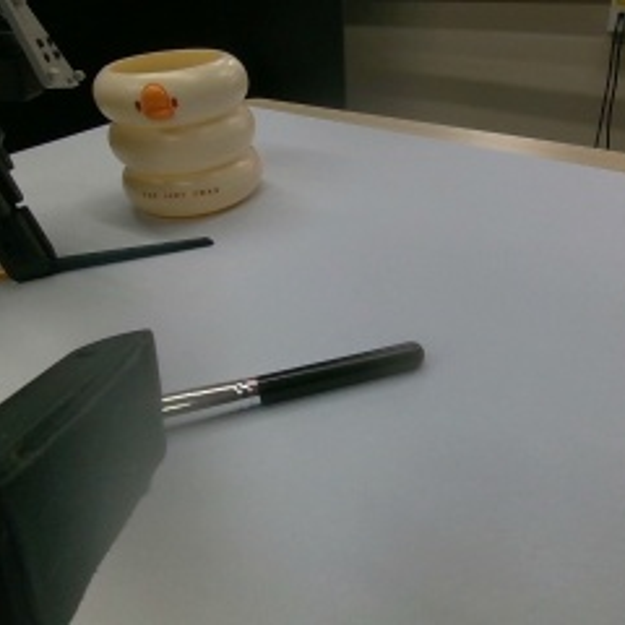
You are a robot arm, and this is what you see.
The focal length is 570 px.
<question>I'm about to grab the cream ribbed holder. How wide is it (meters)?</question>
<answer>~0.097 meters.</answer>
